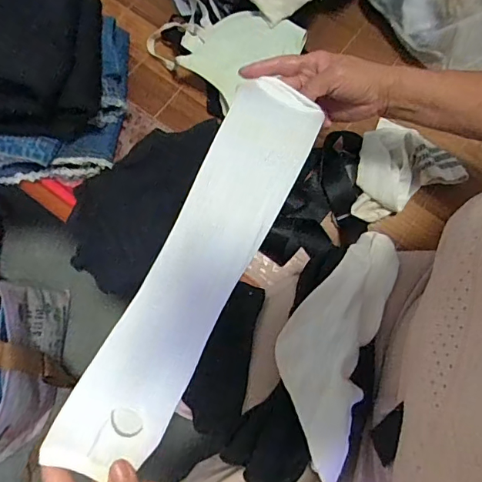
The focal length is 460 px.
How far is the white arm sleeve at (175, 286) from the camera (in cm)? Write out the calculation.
Endpoints: (295, 90), (83, 475)
True size ~ 37.3 cm
Size in pixels = sqrt((295 - 83)**2 + (475 - 90)**2) = 440 px
Distance from the camera = focal length * true size / size in pixels = 460 * 37.3 / 440 = 39.0 cm
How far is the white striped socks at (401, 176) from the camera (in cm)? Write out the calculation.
Endpoints: (357, 174), (468, 174)
True size ~ 15.8 cm
Size in pixels = 468 - 357 = 111 px
Distance from the camera = focal length * true size / size in pixels = 460 * 15.8 / 111 = 65.5 cm
